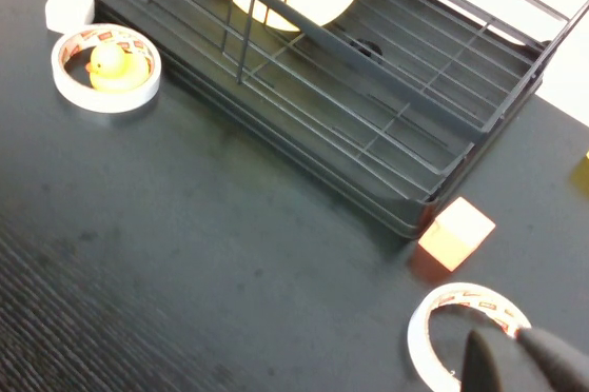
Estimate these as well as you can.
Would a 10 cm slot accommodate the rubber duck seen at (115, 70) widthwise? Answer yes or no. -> yes
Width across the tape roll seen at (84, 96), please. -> 9.1 cm
